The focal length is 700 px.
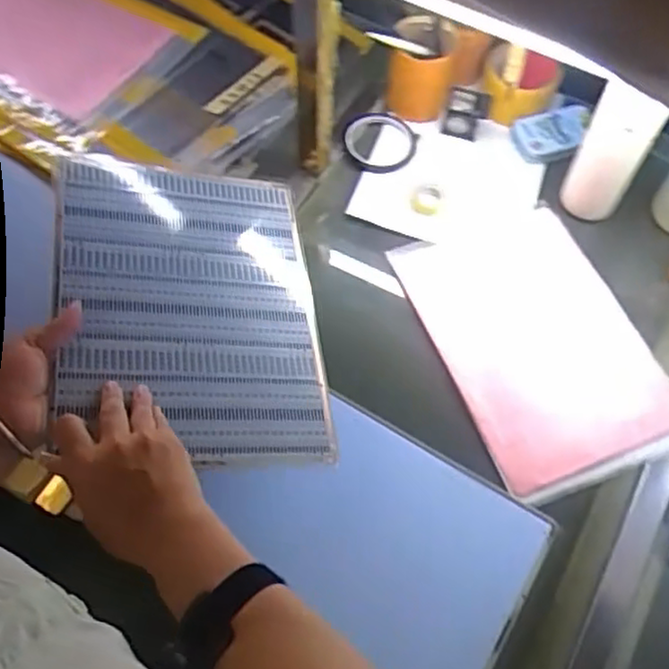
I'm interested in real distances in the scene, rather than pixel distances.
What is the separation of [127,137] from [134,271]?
0.261 m

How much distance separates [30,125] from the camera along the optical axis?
86.5 cm

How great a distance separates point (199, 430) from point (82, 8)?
0.677m

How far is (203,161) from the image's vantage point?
0.828m

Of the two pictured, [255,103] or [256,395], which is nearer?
[256,395]

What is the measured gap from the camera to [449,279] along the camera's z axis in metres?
0.821

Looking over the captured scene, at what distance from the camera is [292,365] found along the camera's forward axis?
25.33 inches

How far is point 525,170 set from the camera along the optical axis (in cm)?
86.6

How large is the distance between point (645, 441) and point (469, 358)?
0.199 m

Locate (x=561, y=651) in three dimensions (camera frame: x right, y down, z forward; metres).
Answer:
(0.204, 0.284, 0.631)

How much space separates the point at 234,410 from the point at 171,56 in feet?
1.786

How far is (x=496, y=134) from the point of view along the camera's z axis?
2.917 ft

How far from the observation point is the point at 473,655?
2.059 feet

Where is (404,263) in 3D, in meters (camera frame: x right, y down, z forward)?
(0.080, -0.082, 0.810)

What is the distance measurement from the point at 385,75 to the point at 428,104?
0.279ft

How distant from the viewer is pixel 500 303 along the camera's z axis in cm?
82.6

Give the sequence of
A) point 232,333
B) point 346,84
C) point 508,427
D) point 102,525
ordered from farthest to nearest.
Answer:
point 346,84, point 508,427, point 232,333, point 102,525

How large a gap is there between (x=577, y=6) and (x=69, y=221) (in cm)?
52.7

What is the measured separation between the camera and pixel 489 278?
82.7 cm

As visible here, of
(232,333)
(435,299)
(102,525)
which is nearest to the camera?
(102,525)

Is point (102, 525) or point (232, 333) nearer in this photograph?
point (102, 525)

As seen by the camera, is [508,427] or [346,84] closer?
[508,427]

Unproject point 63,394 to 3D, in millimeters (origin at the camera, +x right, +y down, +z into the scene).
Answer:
(-213, 47, 552)
